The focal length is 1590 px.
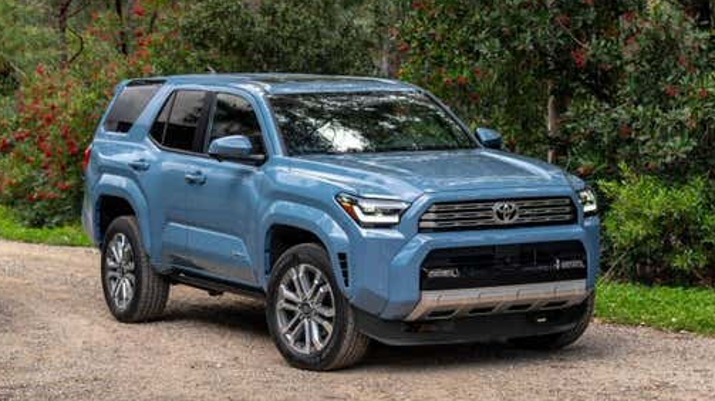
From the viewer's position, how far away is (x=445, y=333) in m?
10.3

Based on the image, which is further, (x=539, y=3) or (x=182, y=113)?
(x=539, y=3)

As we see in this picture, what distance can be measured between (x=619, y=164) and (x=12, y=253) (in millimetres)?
7525

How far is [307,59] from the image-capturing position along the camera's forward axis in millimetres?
21697

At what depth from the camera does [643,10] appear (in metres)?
16.1

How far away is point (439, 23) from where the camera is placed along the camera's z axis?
1688 cm

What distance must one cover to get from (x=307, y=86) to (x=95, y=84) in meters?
11.6

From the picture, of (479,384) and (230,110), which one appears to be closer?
(479,384)

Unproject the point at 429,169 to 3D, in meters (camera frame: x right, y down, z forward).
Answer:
(0.47, -0.20, 10.42)

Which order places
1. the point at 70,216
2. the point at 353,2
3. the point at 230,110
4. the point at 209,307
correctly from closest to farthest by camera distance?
the point at 230,110 → the point at 209,307 → the point at 70,216 → the point at 353,2

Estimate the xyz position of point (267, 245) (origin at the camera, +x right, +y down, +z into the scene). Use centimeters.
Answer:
(-61, 31, 1087)

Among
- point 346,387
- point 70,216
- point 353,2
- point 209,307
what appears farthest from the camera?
point 353,2

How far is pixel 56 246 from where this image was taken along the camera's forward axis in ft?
65.6

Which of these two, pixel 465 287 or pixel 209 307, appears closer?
pixel 465 287

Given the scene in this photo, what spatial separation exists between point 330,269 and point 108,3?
28.9 metres

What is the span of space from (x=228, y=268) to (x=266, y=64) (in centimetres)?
1053

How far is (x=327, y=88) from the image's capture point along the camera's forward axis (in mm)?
11696

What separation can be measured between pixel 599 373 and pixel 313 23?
1240cm

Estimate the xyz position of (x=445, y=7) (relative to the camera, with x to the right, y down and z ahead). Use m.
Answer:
(0.93, -2.03, 16.77)

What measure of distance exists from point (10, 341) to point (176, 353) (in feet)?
4.74

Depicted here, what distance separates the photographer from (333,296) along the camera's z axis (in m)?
10.2

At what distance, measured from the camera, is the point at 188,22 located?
21597 millimetres

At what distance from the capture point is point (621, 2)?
1611 centimetres
